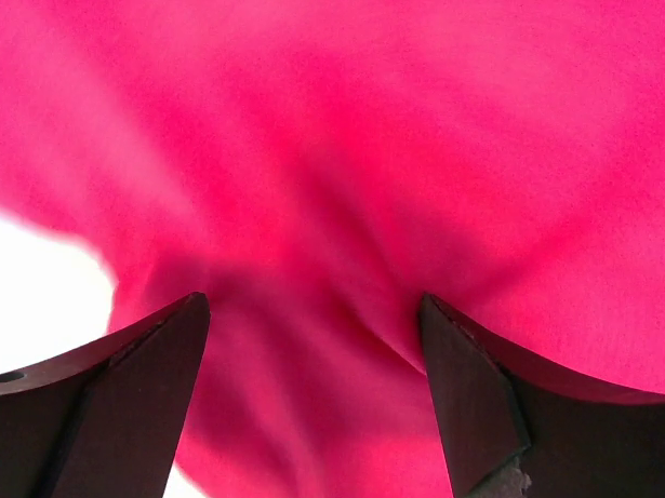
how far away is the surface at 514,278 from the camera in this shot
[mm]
136 mm

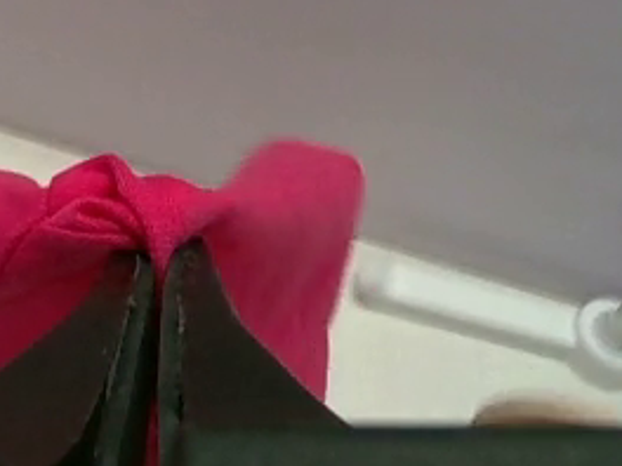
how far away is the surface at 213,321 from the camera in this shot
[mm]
106 mm

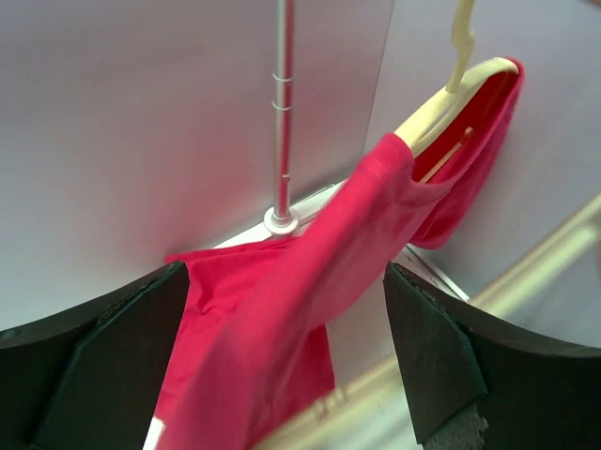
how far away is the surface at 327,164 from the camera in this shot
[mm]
616 mm

